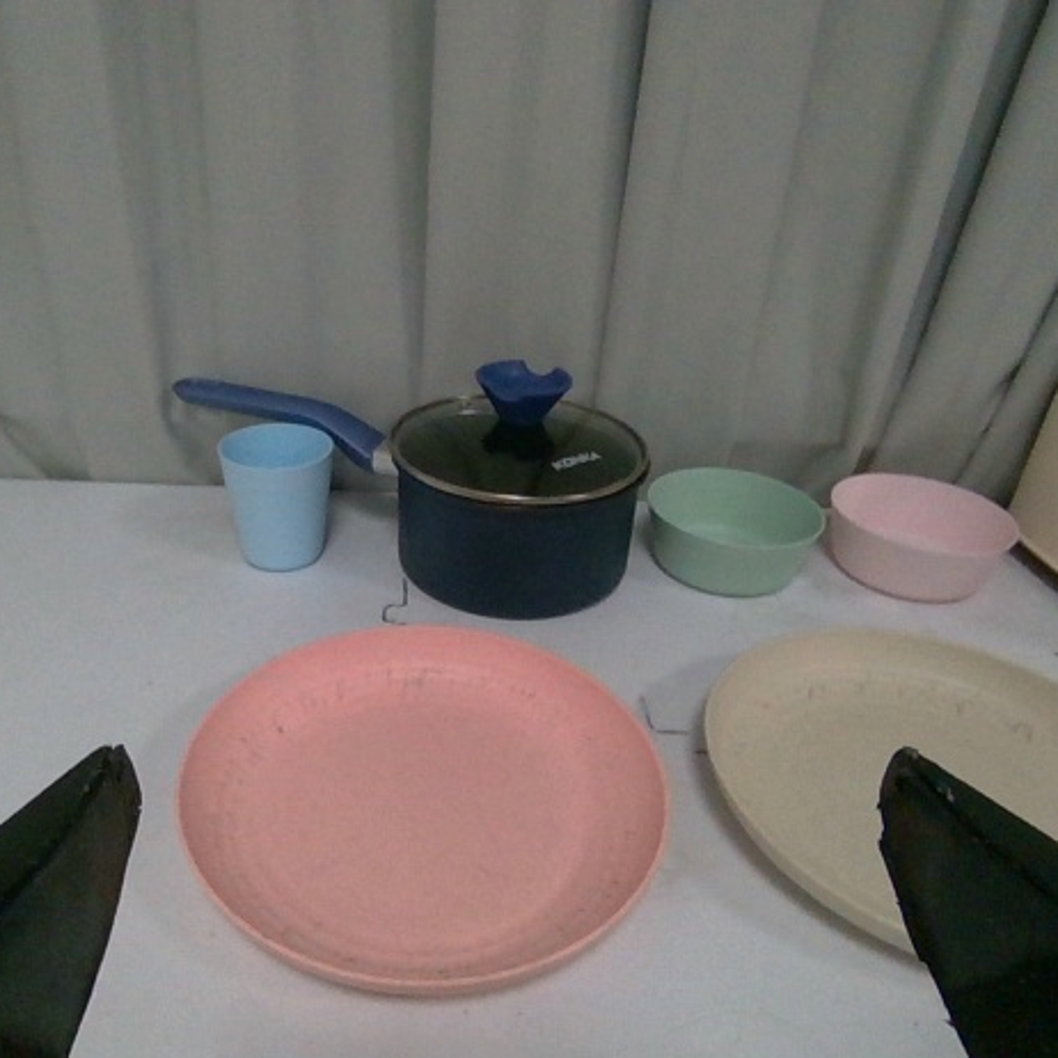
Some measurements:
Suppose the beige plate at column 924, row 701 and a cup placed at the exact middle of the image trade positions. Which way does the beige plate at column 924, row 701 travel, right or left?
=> left
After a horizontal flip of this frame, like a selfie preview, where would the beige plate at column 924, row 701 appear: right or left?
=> left
